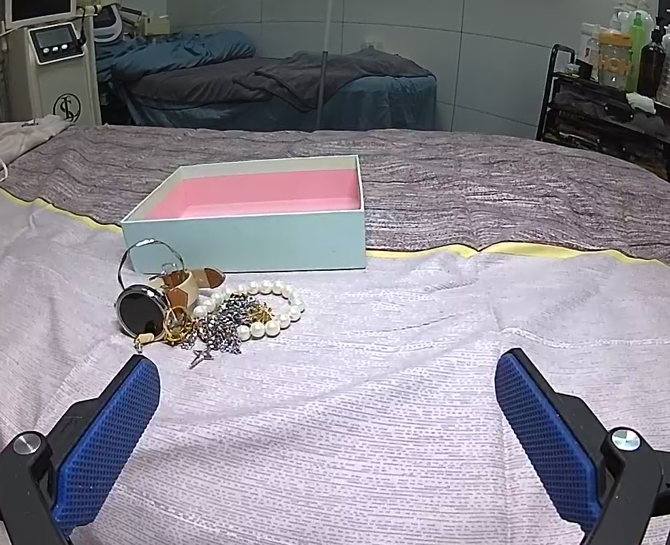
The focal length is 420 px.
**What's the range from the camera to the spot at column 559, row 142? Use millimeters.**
789 mm

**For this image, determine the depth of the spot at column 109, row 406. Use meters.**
0.082 m

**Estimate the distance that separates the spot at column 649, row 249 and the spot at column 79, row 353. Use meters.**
0.522 m

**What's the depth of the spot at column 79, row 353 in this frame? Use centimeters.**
23.2 cm

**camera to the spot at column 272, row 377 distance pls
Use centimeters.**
22.8 cm

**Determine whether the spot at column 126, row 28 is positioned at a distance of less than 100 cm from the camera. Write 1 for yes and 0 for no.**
0

